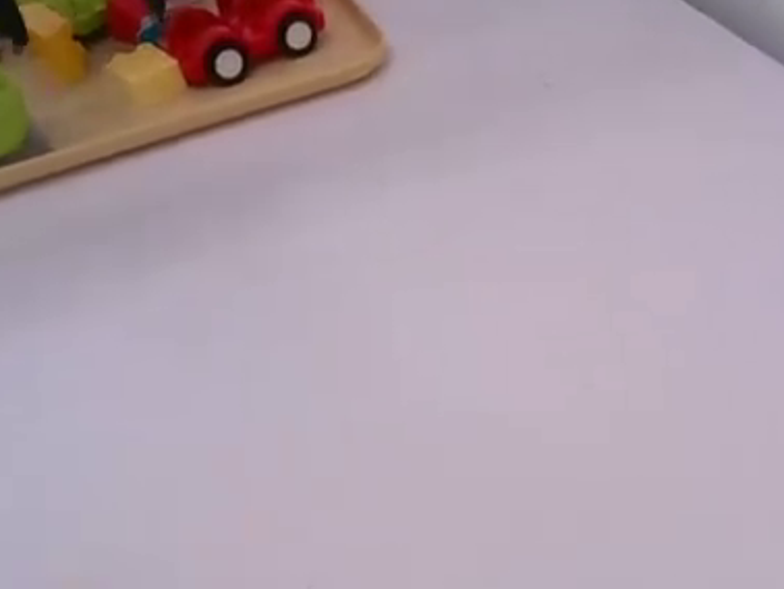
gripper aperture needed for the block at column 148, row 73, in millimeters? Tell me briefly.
About 34 millimeters, judging by the image.
